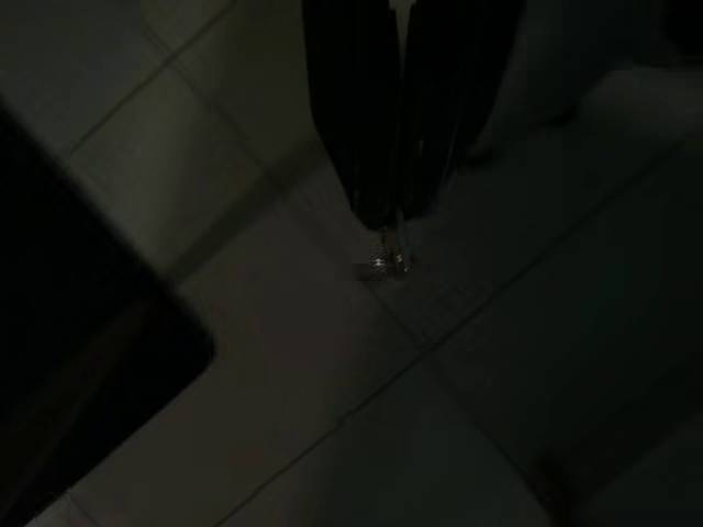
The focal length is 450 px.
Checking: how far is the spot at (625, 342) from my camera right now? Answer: 853 mm
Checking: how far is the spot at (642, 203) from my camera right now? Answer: 871 mm
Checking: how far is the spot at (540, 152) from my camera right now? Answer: 889 mm
